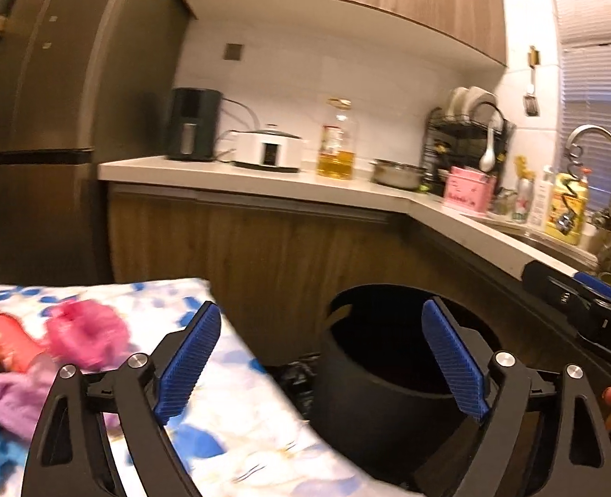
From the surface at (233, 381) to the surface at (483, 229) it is 526mm.
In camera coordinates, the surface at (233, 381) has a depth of 281mm.
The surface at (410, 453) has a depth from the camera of 224mm.
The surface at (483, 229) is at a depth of 491mm.
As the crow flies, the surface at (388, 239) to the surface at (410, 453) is 707mm.
